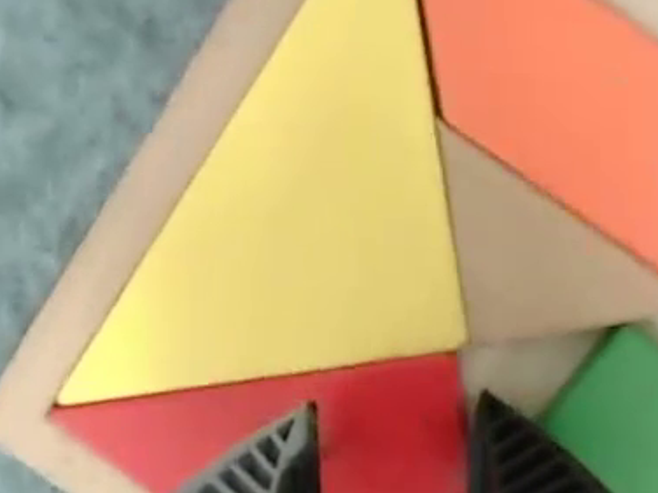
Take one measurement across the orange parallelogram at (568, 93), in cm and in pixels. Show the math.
Actual span ≈ 2.3 cm
Edges: (516, 168), (622, 16)
Span in pixels = √((622 − 516)² + (168 − 16)²) = 185 px
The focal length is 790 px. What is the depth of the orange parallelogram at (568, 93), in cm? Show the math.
Depth = focal length × actual span / span in pixels = 790 × 2.3 / 185 = 9.8 cm
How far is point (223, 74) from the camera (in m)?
0.108
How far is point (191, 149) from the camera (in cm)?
11.1
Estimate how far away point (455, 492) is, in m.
0.119
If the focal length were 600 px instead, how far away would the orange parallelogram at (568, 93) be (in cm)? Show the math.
Depth = focal length × actual span / span in pixels = 600 × 2.3 / 185 = 7.5 cm
